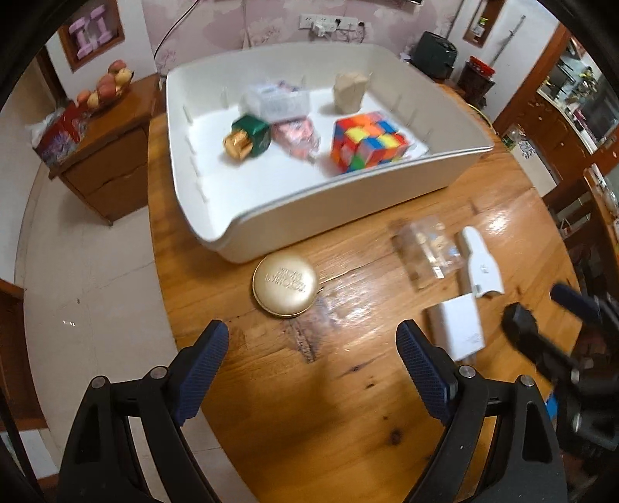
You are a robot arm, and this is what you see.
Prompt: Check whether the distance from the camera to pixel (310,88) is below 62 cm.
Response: yep

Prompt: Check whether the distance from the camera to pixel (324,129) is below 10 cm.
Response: nope

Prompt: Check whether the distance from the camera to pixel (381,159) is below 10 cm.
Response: nope

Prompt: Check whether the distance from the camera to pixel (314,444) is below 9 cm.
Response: nope

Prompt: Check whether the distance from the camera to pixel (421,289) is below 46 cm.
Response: yep

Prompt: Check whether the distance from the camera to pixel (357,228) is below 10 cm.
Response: nope

